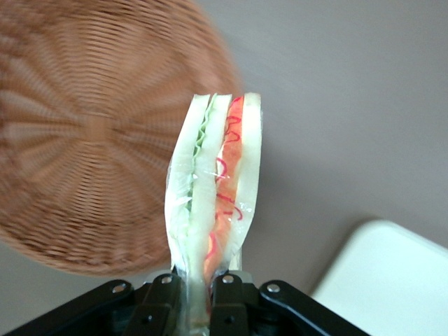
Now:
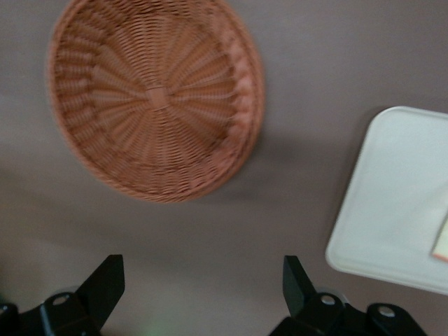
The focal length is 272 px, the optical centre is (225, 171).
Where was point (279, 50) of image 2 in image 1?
[270, 116]
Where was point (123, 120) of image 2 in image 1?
[41, 142]
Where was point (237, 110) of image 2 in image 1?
hidden
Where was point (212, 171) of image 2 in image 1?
[144, 244]
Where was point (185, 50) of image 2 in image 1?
[150, 79]
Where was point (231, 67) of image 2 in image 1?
hidden
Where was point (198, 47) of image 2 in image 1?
[168, 80]
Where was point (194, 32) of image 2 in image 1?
[168, 60]
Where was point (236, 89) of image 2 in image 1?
hidden
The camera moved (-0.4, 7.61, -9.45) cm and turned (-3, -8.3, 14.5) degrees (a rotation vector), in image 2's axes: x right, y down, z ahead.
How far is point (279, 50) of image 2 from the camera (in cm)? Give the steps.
Same point in image 1: (270, 116)
Lens distortion: small
Corrected for the turn = (270, 116) rotated by (3, 8.3, -14.5) degrees = (294, 84)
Disparity in y = 84 − 50 = 34 px
Pixels from centre = 84 − 171 = -87 px
Depth = (focal length × move down − pixels from centre × move ahead) / disparity = (272 × 7.61 − (-87) × (-9.45)) / 34 = (2069.92 − 822.15) / 34 = 1247.77 / 34 = 36.7 cm
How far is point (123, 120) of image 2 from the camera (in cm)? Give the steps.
Same point in image 1: (41, 142)
Lens distortion: small
Corrected for the turn = (41, 142) rotated by (3, 8.3, -14.5) degrees = (90, 169)
Disparity in y = 169 − 120 = 49 px
Pixels from centre = 169 − 171 = -2 px
Depth = (focal length × move down − pixels from centre × move ahead) / disparity = (272 × 7.61 − (-2) × (-9.45)) / 49 = (2069.92 − 18.9) / 49 = 2051.02 / 49 = 41.9 cm
